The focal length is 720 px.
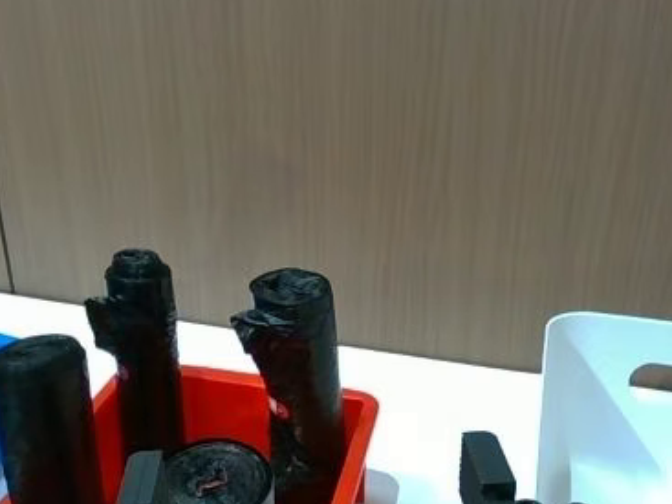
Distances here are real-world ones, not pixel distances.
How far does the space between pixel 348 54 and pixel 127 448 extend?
0.333 m

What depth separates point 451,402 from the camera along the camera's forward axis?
586 mm

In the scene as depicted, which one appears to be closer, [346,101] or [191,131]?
[346,101]

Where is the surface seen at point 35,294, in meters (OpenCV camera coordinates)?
(-0.313, 0.044, 0.734)

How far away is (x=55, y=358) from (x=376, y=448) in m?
0.280

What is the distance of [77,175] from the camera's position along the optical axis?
0.668m

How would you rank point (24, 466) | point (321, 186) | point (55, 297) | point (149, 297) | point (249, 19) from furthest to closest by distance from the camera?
point (55, 297)
point (321, 186)
point (249, 19)
point (149, 297)
point (24, 466)

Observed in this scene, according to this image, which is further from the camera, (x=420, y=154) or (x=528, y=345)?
(x=528, y=345)

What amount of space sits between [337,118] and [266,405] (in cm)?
24.1

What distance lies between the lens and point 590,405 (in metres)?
0.490

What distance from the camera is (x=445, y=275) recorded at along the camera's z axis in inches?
24.14

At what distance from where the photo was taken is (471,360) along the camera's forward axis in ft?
2.091

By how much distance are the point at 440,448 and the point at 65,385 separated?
30.2cm

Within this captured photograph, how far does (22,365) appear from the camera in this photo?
0.312 m

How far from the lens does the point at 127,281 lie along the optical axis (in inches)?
16.62

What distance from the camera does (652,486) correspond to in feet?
1.595

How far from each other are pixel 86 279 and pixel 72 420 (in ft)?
1.341

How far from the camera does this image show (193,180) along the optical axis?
640 millimetres

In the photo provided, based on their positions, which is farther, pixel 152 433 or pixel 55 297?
pixel 55 297

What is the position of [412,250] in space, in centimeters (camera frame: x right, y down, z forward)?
(6.4, -0.2, 61.2)

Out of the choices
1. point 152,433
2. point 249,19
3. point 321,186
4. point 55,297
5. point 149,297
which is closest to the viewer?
point 149,297

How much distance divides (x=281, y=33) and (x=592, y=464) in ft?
1.287

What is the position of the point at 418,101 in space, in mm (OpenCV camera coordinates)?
(64, -117, 563)
